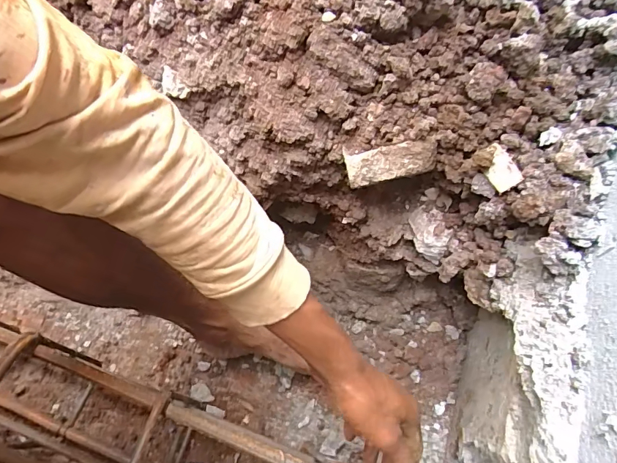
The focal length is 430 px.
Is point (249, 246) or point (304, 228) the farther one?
point (304, 228)

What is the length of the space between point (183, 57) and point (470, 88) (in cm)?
24.1

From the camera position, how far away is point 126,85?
0.768 ft

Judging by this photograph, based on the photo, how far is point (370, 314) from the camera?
590mm

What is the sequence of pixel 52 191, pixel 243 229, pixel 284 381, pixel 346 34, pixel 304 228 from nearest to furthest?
pixel 52 191 < pixel 243 229 < pixel 346 34 < pixel 304 228 < pixel 284 381

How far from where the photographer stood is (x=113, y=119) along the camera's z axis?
22.9 cm

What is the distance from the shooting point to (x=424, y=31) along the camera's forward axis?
34.9 cm

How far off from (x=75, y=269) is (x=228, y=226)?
15.6 centimetres

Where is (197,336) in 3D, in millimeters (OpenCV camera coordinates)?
(-149, 142, 575)

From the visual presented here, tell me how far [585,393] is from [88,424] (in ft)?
2.02

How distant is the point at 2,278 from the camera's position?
26.76 inches

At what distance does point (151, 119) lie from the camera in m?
0.24

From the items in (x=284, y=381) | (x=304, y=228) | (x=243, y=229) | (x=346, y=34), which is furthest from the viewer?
(x=284, y=381)

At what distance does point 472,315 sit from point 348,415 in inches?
9.63

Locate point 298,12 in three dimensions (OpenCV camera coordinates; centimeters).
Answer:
(-0.7, -16.9, 32.9)

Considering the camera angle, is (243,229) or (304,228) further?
(304,228)

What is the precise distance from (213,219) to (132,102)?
0.08m

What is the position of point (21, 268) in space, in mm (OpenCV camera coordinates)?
(-229, 30, 340)

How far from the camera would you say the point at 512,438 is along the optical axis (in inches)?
13.09

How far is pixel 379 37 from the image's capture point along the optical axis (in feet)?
1.12

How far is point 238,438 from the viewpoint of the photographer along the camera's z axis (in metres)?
0.36

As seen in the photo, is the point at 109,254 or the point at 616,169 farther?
the point at 109,254

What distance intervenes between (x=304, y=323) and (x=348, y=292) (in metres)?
0.25
